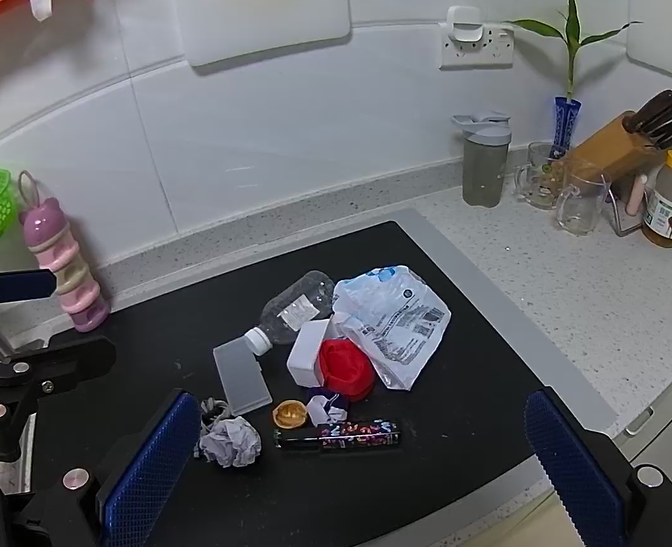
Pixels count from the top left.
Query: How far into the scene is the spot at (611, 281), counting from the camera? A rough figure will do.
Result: 49 centimeters.
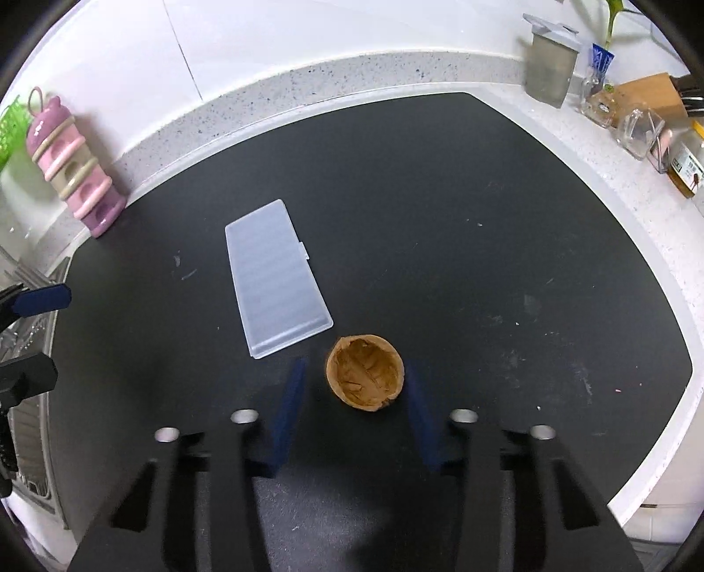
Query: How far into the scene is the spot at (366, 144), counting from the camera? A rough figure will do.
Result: 22 centimeters.
